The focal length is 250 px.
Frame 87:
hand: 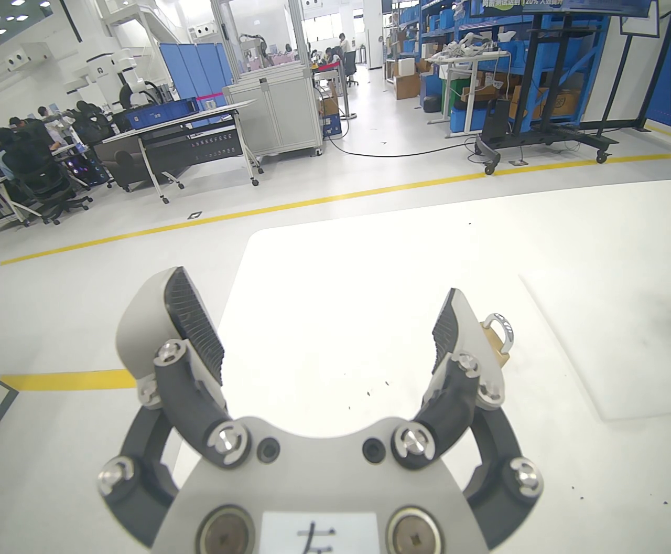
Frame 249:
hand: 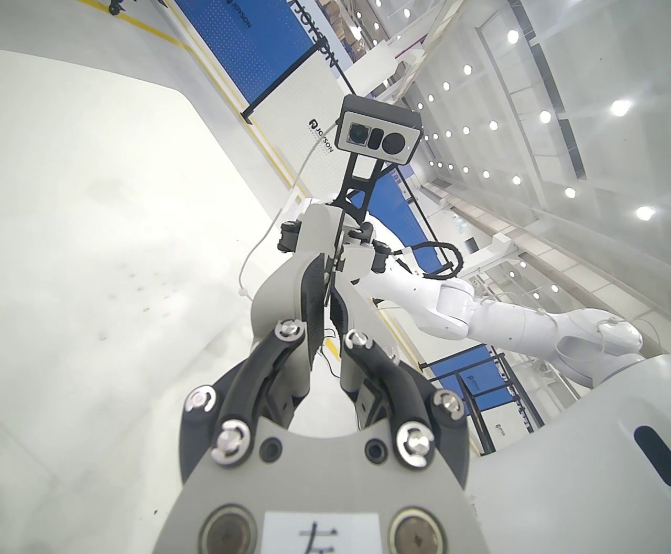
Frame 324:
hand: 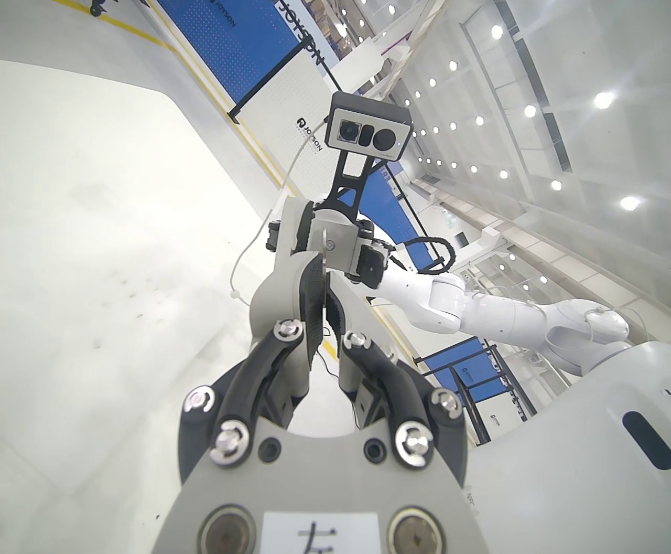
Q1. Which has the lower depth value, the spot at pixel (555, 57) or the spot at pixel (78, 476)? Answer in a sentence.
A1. Between the spot at pixel (555, 57) and the spot at pixel (78, 476), the one closer to the camera is the spot at pixel (78, 476).

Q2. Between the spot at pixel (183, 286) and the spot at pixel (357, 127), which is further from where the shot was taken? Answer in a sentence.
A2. Of the spot at pixel (357, 127) and the spot at pixel (183, 286), the one farther from the camera is the spot at pixel (183, 286).

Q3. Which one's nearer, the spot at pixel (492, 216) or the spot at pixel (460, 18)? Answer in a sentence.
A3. Of the spot at pixel (492, 216) and the spot at pixel (460, 18), the camera is closer to the spot at pixel (460, 18).

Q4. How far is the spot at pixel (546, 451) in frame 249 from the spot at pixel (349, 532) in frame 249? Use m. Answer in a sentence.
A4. Taking depth into account, the spot at pixel (546, 451) in frame 249 and the spot at pixel (349, 532) in frame 249 are 0.44 metres apart.

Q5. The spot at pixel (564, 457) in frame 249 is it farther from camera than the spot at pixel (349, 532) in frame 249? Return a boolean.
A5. True

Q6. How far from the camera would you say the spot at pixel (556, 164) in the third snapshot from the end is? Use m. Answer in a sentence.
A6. Seen from the camera, the spot at pixel (556, 164) in the third snapshot from the end lies at a depth of 1.98 metres.

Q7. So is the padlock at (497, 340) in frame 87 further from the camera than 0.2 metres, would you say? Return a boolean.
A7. True

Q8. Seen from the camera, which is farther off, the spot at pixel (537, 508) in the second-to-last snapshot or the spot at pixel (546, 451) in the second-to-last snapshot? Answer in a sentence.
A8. From the camera's viewpoint, the farther of the spot at pixel (537, 508) in the second-to-last snapshot and the spot at pixel (546, 451) in the second-to-last snapshot is the spot at pixel (546, 451) in the second-to-last snapshot.

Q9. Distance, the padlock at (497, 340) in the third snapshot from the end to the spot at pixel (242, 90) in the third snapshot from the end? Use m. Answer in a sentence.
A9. A straight line from the padlock at (497, 340) in the third snapshot from the end to the spot at pixel (242, 90) in the third snapshot from the end would be 3.42 metres long.

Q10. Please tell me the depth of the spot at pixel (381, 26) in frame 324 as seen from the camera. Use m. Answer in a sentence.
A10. Along the camera's viewing axis, the spot at pixel (381, 26) in frame 324 is 5.02 metres out.

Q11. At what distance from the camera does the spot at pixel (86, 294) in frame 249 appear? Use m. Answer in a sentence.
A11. Relative to the camera, the spot at pixel (86, 294) in frame 249 sits at a depth of 0.23 metres.

